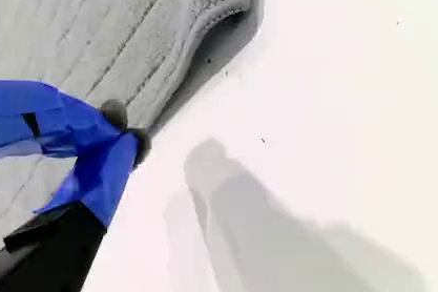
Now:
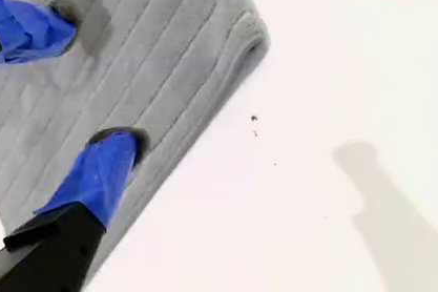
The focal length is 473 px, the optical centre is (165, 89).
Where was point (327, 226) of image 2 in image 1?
[262, 145]
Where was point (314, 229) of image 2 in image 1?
[245, 153]
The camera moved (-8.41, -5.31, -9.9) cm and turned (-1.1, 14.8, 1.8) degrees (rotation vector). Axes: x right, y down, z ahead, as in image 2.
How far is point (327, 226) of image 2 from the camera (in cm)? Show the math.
Match in image 1: (262, 145)
Lens distortion: small
With the camera's turn undone = (262, 145) rotated by (1.1, -14.8, -1.8) degrees = (140, 134)
Shift in x = 140 - 327 = -187 px
Pixels from centre = 140 - 165 = -25 px
Depth = (focal length · move right - pixels from centre · move ahead) / shift = (473 · (-8.41) - (-25) · (-9.9)) / (-187) = (-3977.93 - 247.5) / (-187) = -4225.43 / (-187) = 22.6 cm
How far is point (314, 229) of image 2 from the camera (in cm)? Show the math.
Match in image 1: (245, 153)
Lens distortion: small
With the camera's turn undone = (245, 153) rotated by (1.1, -14.8, -1.8) degrees = (124, 143)
Shift in x = 124 - 314 = -190 px
Pixels from centre = 124 - 165 = -41 px
Depth = (focal length · move right - pixels from centre · move ahead) / shift = (473 · (-8.41) - (-41) · (-9.9)) / (-190) = (-3977.93 - 405.9) / (-190) = -4383.83 / (-190) = 23.1 cm
